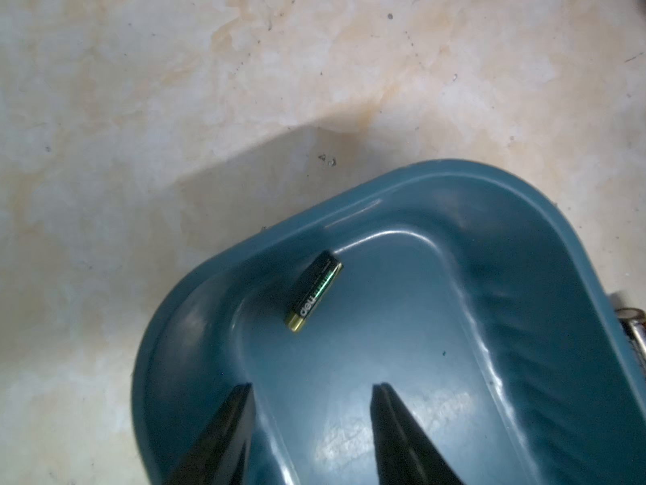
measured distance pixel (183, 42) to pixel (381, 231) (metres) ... 0.159
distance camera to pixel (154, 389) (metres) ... 0.099
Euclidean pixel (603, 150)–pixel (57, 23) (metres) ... 0.335
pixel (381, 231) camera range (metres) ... 0.153
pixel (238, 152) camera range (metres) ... 0.160
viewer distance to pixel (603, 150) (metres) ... 0.160
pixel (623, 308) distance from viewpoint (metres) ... 0.156
